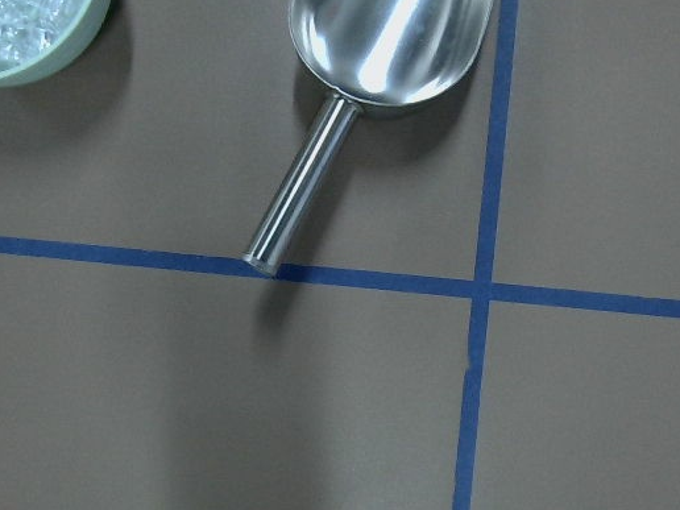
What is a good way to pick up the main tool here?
Grip it firmly around the middle of its handle, since the smooth metal could slip.
What's the camera's distance to the scoop at pixel (393, 19)? Tell me briefly.
321 millimeters, roughly.
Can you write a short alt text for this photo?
A shiny metal scoop lies on a grey surface marked with blue lines.
How far from the camera would you say the spot at (52, 316) is? Tell me briefly.
349 millimeters.
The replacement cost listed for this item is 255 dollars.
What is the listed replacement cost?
255 dollars
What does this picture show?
It shows a silver scoop on a grey surface with crossing blue lines, and part of a pale green round container holding clear, shiny pieces in the top left corner.
